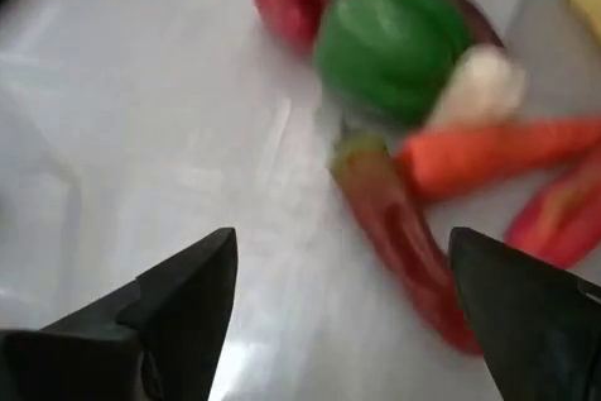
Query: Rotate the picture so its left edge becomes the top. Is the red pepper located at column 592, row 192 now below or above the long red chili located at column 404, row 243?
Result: below
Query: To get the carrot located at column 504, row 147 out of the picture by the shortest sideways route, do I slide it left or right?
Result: right
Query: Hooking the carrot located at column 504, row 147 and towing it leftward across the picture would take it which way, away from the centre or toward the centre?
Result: toward the centre
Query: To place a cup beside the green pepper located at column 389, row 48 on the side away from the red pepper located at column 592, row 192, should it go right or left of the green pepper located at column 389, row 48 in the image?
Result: left
